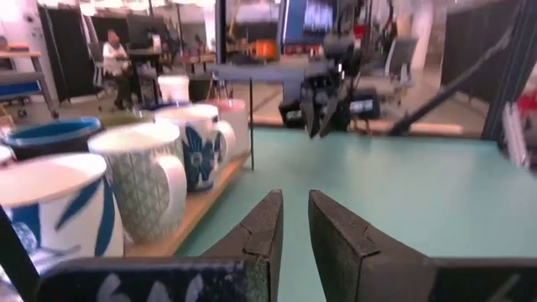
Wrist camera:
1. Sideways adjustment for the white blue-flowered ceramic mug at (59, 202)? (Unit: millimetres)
Left by 141 mm
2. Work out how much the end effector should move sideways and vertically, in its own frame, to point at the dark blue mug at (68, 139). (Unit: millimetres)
Left by 213 mm, down by 23 mm
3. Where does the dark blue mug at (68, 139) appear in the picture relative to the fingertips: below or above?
Above
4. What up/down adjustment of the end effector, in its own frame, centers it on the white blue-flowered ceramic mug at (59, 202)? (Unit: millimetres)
Down by 30 mm
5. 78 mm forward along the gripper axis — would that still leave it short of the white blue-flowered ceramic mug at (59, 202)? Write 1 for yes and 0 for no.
0
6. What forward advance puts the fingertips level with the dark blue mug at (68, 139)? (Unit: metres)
0.160 m
